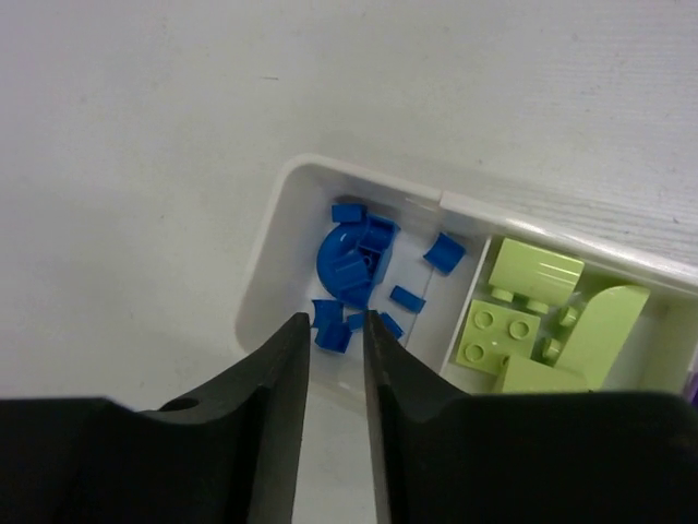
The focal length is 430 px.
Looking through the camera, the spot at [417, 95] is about 24.2 centimetres away.
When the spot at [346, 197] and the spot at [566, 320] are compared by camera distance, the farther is the spot at [346, 197].
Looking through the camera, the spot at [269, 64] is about 26.9 centimetres away.
